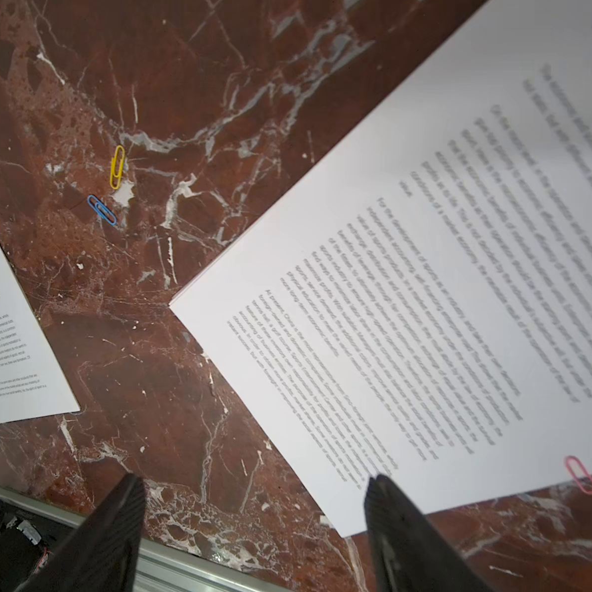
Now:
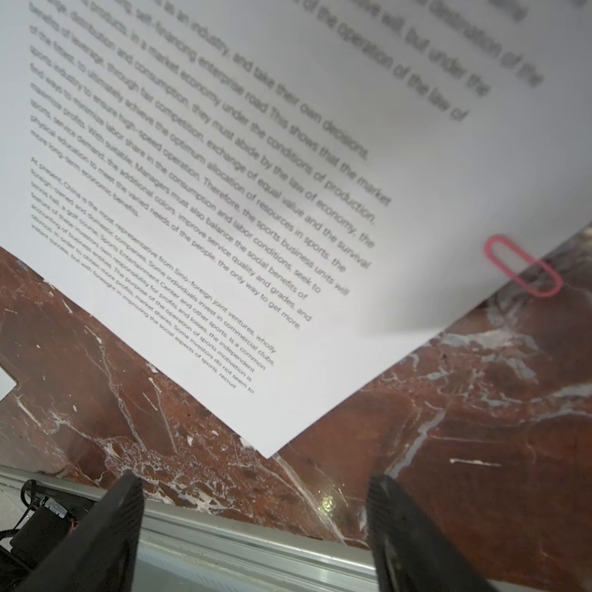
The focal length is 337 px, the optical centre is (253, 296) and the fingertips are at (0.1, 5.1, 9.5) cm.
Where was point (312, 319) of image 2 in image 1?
[438, 459]
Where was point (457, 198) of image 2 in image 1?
[559, 433]
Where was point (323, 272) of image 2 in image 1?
[461, 437]
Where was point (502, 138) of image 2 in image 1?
out of view
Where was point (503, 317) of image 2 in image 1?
[558, 494]
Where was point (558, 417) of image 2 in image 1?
[569, 555]
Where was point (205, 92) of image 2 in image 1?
[436, 325]
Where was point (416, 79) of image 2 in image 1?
[560, 377]
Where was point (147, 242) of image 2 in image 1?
[332, 372]
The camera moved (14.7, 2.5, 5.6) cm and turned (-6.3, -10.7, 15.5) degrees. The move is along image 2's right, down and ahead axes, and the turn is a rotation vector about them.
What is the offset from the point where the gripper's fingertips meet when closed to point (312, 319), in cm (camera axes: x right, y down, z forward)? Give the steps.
In image 1: (438, 459)
Lens distortion: small
Without the rotation = (438, 459) rotated by (6.3, 10.7, -15.5) degrees = (558, 367)
Disparity in x = 558 - 312 = 246 px
Pixels from centre = 558 - 253 = 305 px
Depth = (focal length * move right - pixels from centre * move ahead) / disparity = (337 * 14.7 - 305 * 5.6) / 246 = (4953.9 - 1708) / 246 = 3245.9 / 246 = 13.2 cm
Right of the camera = (x - centre x) * depth / focal length = (312 - 253) * 13.2 / 337 = 2.3 cm
Down from the camera = (y - centre y) * depth / focal length = (319 - 296) * 13.2 / 337 = 0.9 cm
Offset = (right, down, depth) - fingertips = (2.3, 0.9, 13.2) - (0.1, 5.1, 9.5) = (2.2, -4.2, 3.7) cm
Would closing now pinch that exact spot? no
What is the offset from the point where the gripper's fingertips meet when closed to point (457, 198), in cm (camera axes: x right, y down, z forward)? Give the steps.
In image 1: (559, 433)
Lens distortion: small
Without the rotation = (559, 433) rotated by (6.3, 10.7, -15.5) degrees = (715, 306)
Disparity in x = 715 - 457 = 258 px
Pixels from centre = 715 - 253 = 462 px
Depth = (focal length * move right - pixels from centre * move ahead) / disparity = (337 * 14.7 - 462 * 5.6) / 258 = (4953.9 - 2587.2) / 258 = 2366.7 / 258 = 9.2 cm
Right of the camera ~ 5.6 cm
Down from the camera ~ -2.5 cm
Offset = (right, down, depth) - fingertips = (5.6, -2.5, 9.2) - (0.1, 5.1, 9.5) = (5.5, -7.6, -0.3) cm
Would closing now pinch that exact spot? no
